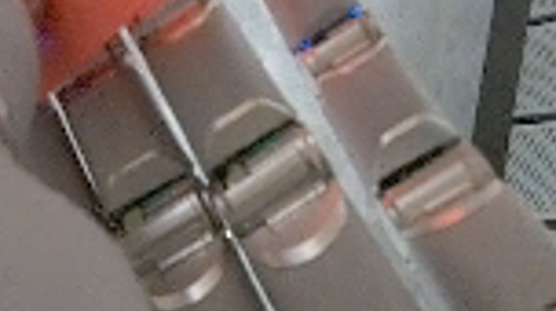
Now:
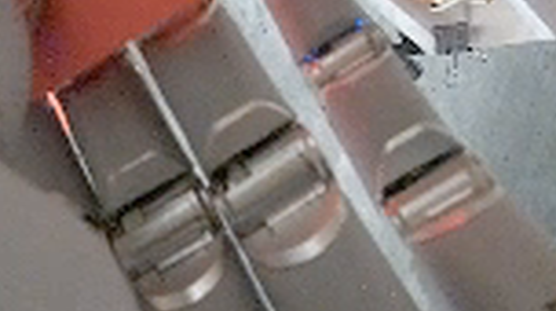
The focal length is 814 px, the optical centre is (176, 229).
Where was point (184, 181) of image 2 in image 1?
moved
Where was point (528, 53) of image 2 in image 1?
out of view
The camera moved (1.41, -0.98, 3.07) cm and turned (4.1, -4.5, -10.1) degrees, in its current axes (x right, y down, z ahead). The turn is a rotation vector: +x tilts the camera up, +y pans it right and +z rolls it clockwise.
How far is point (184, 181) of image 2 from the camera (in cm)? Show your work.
Same point in image 1: it moved, so can't triangulate
Estimated depth ≈ 12.1 cm
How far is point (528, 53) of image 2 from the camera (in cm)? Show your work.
Same point in image 1: out of view, so can't triangulate
Estimated depth ≈ 146.3 cm
